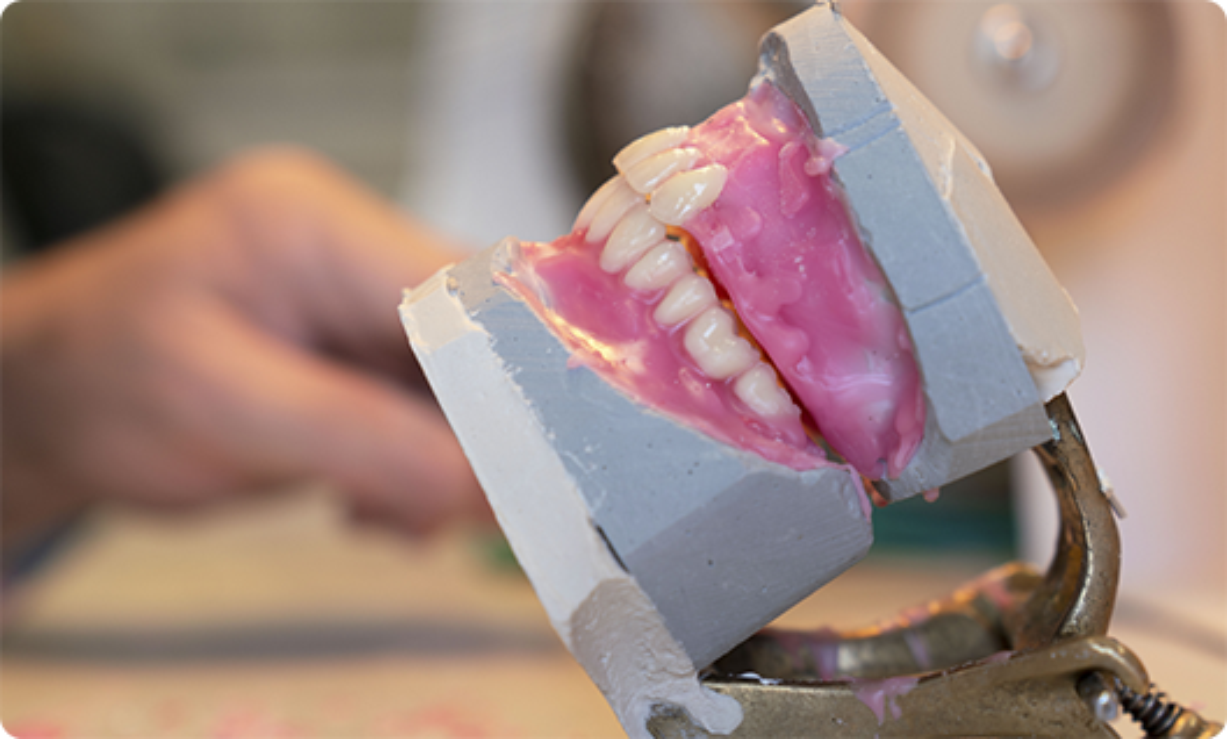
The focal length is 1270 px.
**Question:** distance camera the gray plaster block at (644,472)
I need it in centimetres.
**Answer:** 15.2 cm

**Question:** What is the distance between the camera and the white artificial tooth at (686,194) in centimetres?
**Answer:** 15.9 cm

**Question:** I'd like the distance from the camera to pixel (668,291). I need it in centimetres.
**Answer:** 16.5 cm

